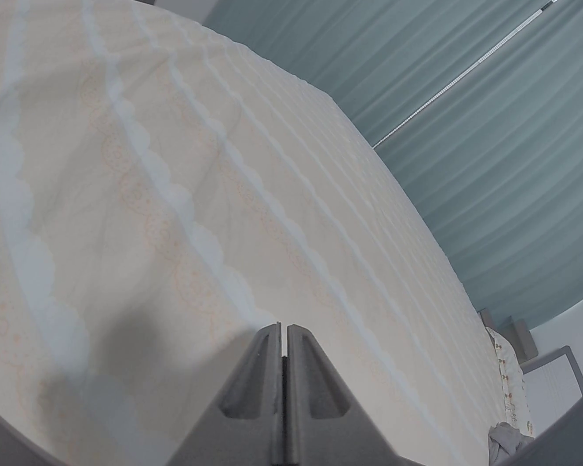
distance from camera to pixel <424, 348> (millimeters):
262
pixel <424, 348> distance from pixel <201, 49> (millimeters):
514
less depth (pixel <379, 243> vs pixel <300, 7>):
pixel <379, 243>
